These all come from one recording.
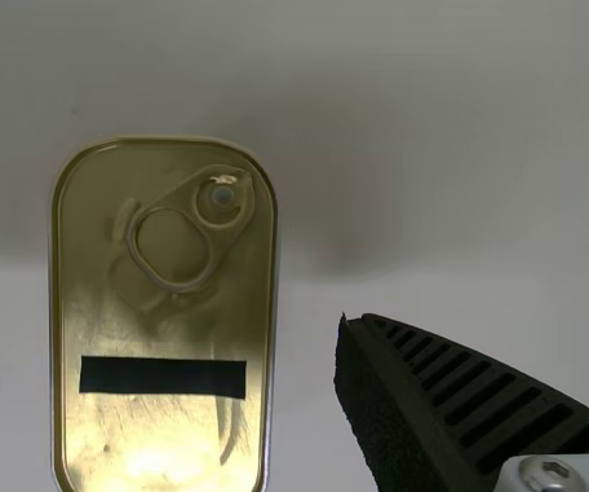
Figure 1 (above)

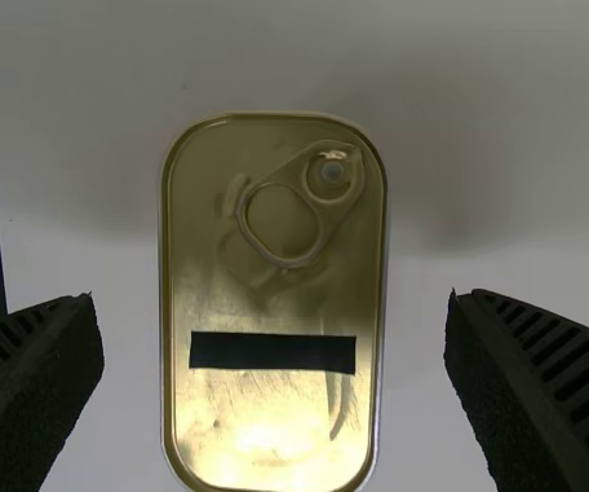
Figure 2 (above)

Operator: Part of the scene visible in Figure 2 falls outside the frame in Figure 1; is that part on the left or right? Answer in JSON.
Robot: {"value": "left"}
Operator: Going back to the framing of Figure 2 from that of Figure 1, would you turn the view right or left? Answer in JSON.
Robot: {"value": "left"}
